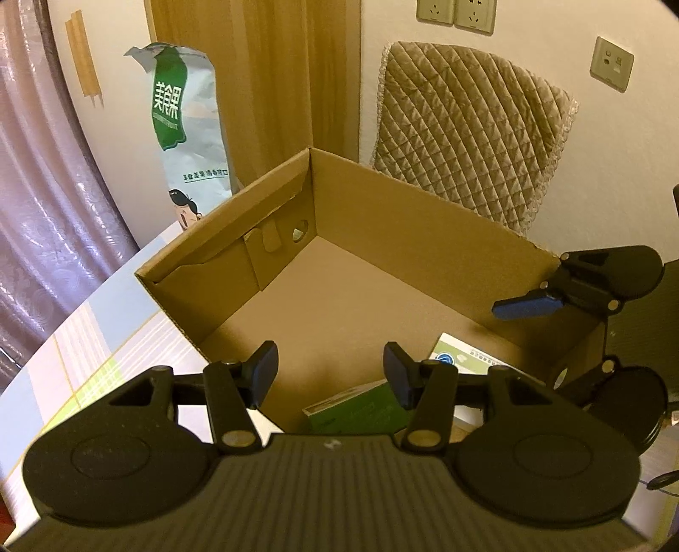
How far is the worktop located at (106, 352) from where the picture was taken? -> 29.9 centimetres
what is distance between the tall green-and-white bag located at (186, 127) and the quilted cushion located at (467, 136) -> 55.1 centimetres
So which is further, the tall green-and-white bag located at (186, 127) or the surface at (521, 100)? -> The surface at (521, 100)
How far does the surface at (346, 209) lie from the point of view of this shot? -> 33.8 centimetres
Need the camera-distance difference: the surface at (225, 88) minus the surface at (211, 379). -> 32.5 centimetres
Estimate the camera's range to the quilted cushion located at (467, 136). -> 57.1 centimetres
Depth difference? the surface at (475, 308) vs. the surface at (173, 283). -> 6.7 centimetres
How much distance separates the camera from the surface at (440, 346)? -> 27.8 centimetres
